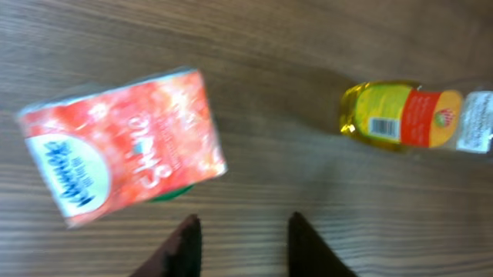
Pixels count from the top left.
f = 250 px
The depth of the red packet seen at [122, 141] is 4.0 in.
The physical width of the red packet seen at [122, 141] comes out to 1.9 in.
